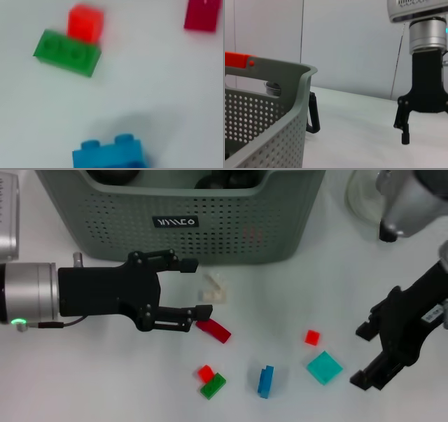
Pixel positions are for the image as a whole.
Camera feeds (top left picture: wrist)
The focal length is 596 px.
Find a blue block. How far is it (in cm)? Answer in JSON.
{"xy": [110, 159], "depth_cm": 26.9}
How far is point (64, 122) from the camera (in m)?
0.31
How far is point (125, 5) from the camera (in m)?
0.32
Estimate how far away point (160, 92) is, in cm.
30.3
